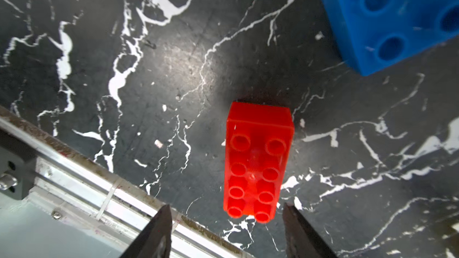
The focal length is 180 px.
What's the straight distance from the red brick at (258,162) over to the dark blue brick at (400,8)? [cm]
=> 7.5 cm
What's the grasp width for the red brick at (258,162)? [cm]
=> 3.0 cm
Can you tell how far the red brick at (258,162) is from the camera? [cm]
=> 9.0 cm
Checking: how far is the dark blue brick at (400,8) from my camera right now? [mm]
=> 60 mm
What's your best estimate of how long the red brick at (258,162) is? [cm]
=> 6.1 cm
